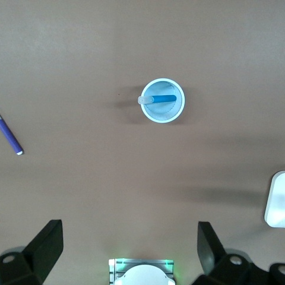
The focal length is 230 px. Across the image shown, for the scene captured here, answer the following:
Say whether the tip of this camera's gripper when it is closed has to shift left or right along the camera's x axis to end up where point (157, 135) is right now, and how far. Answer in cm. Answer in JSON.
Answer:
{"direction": "right", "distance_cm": 4.6}

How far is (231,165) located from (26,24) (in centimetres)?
60.1

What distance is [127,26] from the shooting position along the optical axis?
20.31 inches

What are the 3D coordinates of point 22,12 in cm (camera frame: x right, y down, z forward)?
(-26.5, -28.8, 51.2)

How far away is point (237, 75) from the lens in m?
0.541

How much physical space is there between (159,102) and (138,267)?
19.41 inches

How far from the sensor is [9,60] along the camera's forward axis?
0.540 m

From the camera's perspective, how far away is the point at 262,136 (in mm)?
581

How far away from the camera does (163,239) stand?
66.9 centimetres

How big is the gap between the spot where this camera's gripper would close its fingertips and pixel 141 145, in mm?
431

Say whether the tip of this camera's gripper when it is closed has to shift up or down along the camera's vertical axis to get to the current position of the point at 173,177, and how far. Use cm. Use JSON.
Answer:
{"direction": "down", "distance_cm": 3.3}

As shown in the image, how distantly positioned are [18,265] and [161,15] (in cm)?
53.7

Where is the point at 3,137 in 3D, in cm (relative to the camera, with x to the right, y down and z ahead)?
(-35.4, -1.3, 59.1)

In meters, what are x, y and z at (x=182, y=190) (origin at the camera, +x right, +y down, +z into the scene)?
(0.110, 0.132, 0.625)

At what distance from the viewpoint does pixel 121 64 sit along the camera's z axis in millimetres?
539

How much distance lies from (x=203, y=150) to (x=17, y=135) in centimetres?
47.8

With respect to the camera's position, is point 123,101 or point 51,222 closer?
point 51,222

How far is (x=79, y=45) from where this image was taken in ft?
1.734

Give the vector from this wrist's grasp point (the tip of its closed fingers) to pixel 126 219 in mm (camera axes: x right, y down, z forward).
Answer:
(-39, 158, 489)

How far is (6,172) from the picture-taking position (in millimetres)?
618

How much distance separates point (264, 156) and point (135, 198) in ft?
1.192

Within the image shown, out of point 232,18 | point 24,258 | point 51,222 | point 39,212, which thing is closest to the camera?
point 24,258

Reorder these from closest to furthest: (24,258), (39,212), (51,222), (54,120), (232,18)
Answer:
(24,258)
(51,222)
(232,18)
(54,120)
(39,212)

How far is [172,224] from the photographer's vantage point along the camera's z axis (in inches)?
25.79

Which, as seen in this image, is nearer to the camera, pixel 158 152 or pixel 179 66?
pixel 179 66

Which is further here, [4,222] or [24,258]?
[4,222]

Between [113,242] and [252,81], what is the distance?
22.70 inches
